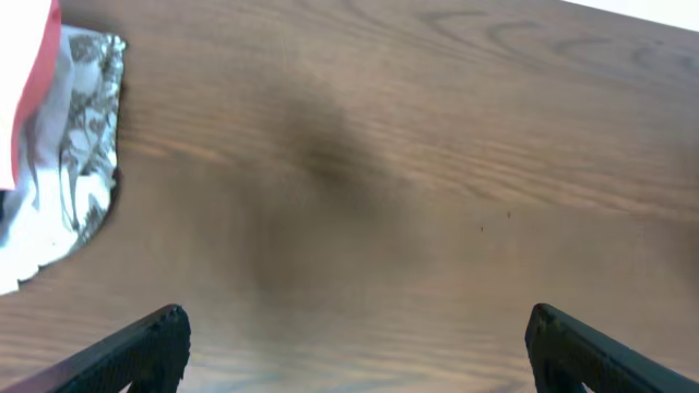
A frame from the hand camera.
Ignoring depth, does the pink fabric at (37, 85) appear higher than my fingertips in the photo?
Yes.
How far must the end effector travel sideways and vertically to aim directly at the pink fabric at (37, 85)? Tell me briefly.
Roughly 22.7 cm to the left and 3.3 cm up.
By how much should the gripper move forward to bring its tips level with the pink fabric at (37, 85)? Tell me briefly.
Still 19.3 cm.
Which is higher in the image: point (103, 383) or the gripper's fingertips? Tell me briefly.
The gripper's fingertips are higher in the image.
